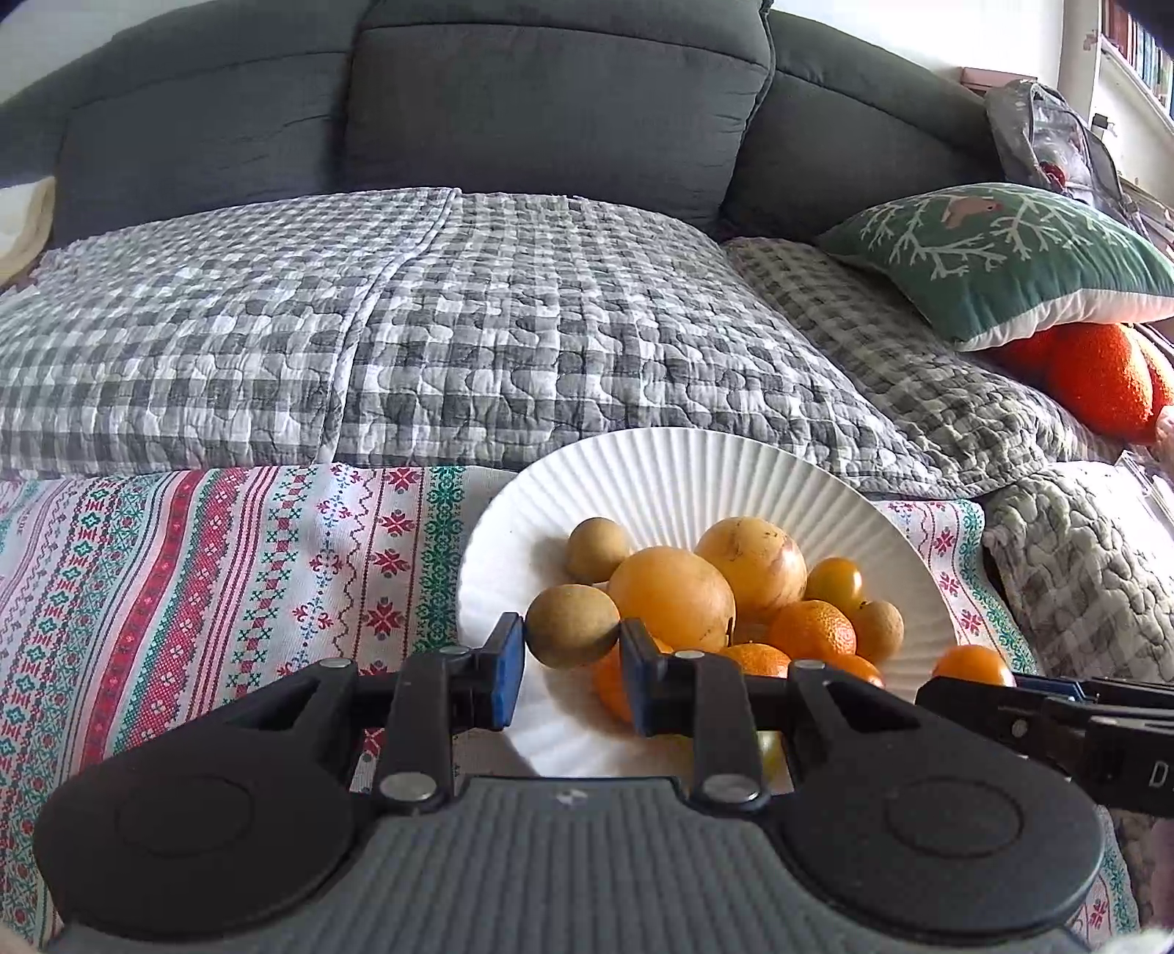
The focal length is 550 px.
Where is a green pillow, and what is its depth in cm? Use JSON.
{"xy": [996, 263], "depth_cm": 32.6}
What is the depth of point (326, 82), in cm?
55.6
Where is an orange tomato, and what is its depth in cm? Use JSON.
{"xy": [976, 664], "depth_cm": 13.1}
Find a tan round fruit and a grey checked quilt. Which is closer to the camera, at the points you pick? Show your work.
Tan round fruit: pixel (666, 588), depth ≈ 18.7 cm
Grey checked quilt: pixel (409, 326), depth ≈ 30.2 cm
Comparison: 18.7 < 30.2
Closer to the camera: tan round fruit
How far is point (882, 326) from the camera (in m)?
0.442
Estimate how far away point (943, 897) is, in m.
0.034
